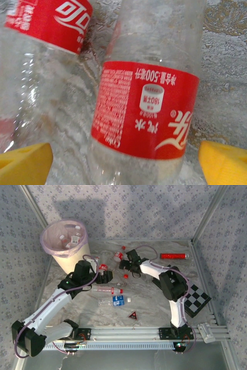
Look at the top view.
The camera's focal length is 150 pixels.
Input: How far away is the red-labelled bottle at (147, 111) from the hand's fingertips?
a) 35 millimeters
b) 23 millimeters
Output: a
